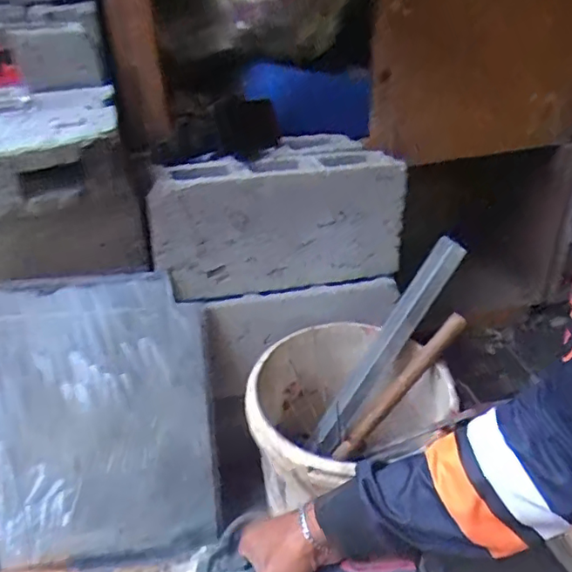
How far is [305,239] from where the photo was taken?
871mm

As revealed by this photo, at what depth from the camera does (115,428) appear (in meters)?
0.887

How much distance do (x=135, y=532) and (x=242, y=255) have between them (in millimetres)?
502

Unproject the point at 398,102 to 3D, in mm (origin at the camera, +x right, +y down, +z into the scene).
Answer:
(216, -350, 1057)

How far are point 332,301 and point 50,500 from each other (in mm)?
559

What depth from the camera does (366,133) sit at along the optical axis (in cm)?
111.9

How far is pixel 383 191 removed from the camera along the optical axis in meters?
0.870

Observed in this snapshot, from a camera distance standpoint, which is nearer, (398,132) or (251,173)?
(251,173)

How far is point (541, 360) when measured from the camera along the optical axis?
4.455ft

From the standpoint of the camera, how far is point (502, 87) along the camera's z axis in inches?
43.39

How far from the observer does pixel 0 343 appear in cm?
82.4

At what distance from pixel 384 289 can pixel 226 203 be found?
1.045ft

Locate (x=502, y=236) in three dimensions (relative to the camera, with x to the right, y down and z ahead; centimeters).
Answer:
(50.6, -11.5, 129.3)

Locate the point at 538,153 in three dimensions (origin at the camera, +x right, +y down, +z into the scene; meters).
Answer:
(0.553, -0.291, 1.213)

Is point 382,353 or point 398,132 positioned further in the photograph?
point 398,132

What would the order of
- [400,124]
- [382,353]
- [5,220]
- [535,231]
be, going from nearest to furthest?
[5,220]
[382,353]
[400,124]
[535,231]

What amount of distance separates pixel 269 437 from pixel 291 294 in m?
0.265

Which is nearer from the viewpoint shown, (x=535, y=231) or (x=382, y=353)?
(x=382, y=353)

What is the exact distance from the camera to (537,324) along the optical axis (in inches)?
55.66

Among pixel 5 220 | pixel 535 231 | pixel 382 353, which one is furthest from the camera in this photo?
pixel 535 231

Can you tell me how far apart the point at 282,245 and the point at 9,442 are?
0.520 metres

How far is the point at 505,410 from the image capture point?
44.8cm

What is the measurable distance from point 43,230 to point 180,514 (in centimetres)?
52.1
